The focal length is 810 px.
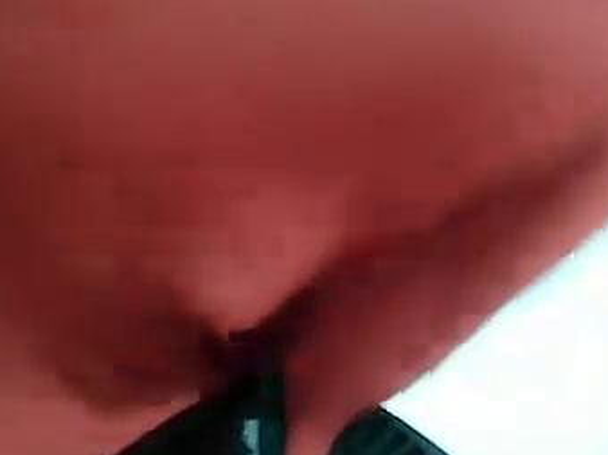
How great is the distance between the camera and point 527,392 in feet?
0.422

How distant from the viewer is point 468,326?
0.121 metres

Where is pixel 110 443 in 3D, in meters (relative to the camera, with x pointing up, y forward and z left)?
(-0.039, 0.145, 0.035)

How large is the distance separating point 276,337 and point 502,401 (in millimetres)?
39

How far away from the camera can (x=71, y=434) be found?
0.144 metres

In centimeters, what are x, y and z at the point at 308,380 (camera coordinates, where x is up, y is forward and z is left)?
(-2.4, 12.8, -0.1)

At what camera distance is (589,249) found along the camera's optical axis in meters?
0.113

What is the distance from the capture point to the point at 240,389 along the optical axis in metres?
0.128

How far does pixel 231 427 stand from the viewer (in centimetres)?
11.7

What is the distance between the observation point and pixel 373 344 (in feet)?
0.412

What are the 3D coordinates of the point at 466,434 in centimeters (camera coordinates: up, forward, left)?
(-3.5, 13.5, -2.8)

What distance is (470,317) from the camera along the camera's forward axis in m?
0.121

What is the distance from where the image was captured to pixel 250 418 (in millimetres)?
121

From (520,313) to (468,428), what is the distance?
0.026m
